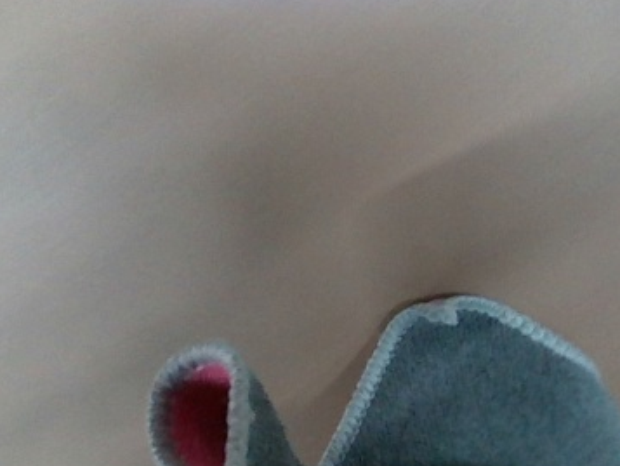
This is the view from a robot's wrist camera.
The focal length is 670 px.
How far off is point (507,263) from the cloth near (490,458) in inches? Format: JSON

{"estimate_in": 2.4}

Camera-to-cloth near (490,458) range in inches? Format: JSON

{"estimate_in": 8.0}

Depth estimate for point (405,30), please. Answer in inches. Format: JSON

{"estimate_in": 7.0}

